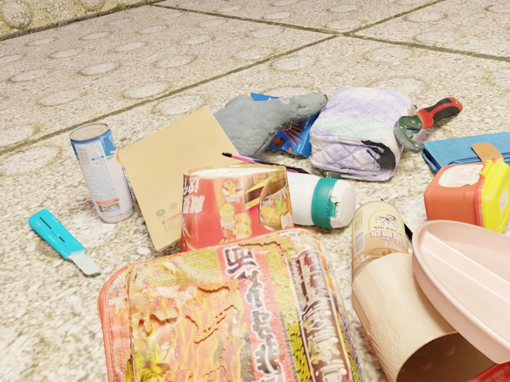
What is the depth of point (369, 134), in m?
0.715
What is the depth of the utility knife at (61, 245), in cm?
64.9
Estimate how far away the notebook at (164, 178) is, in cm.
64.9
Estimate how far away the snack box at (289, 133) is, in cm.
81.7
